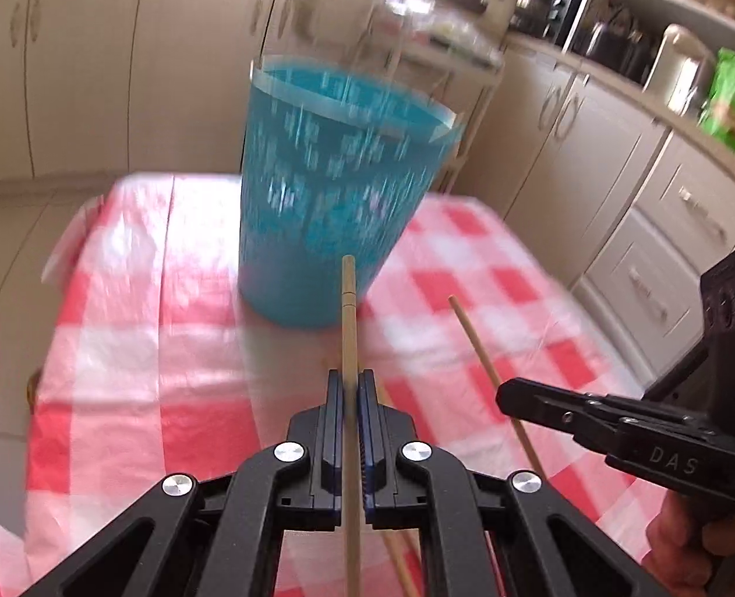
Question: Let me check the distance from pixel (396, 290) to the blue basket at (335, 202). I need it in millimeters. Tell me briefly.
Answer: A string stretched from pixel (396, 290) to the blue basket at (335, 202) would measure 156 mm.

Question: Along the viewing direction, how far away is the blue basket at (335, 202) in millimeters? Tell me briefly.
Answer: The distance from the camera to the blue basket at (335, 202) is 172 mm.

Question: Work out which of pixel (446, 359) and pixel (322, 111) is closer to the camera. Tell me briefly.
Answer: Comparing how far pixel (446, 359) and pixel (322, 111) are from the camera, the nearer is pixel (322, 111).

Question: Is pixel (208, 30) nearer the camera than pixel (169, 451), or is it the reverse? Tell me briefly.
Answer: Of pixel (169, 451) and pixel (208, 30), the one nearer the lens is pixel (169, 451).

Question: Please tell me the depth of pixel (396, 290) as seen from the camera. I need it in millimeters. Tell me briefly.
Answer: Pixel (396, 290) is at a depth of 317 mm.

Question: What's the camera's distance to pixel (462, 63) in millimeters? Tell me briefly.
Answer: Along the camera's viewing axis, pixel (462, 63) is 717 mm out.

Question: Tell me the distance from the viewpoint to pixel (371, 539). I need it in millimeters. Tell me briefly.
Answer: Relative to the camera, pixel (371, 539) sits at a depth of 161 mm.

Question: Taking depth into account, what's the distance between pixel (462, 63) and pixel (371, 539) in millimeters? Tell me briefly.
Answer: Measured point to point, pixel (462, 63) and pixel (371, 539) are 921 mm apart.

